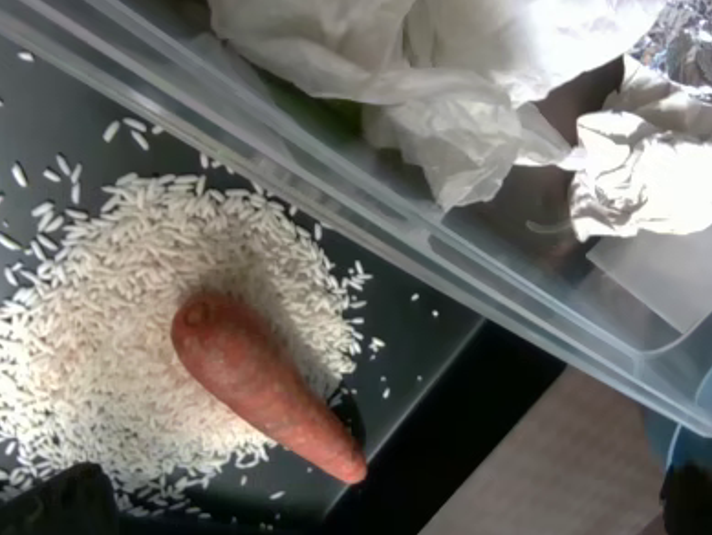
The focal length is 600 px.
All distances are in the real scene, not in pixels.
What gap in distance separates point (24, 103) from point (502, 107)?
0.404ft

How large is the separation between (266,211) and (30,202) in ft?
0.220

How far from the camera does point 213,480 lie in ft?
0.828

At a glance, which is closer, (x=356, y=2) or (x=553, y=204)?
(x=356, y=2)

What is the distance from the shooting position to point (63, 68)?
15.5 centimetres

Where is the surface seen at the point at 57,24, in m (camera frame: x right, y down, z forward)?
(-0.071, -0.058, 0.146)

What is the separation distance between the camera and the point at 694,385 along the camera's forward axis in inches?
7.69

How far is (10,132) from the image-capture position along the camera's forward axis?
0.522 feet

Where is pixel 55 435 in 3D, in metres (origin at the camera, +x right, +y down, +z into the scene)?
(-0.105, 0.059, 0.212)

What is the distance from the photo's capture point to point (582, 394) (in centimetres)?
31.9

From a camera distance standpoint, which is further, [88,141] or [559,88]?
[559,88]

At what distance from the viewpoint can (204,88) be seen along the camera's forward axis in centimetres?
15.9

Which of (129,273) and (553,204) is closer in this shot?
(129,273)

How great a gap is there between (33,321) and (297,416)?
3.52 inches

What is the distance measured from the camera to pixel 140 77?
157 mm

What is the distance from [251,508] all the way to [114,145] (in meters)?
0.177

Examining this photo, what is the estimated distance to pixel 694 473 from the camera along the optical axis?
0.282ft

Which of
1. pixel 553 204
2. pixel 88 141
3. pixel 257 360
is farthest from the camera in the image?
pixel 553 204

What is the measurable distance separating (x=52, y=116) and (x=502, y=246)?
163 millimetres

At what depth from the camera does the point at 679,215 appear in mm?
202

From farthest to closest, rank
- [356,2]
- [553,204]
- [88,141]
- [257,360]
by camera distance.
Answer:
[553,204], [257,360], [88,141], [356,2]

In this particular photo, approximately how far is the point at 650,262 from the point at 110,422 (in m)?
0.213

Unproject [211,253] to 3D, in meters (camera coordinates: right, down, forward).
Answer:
(-0.047, -0.004, 0.196)
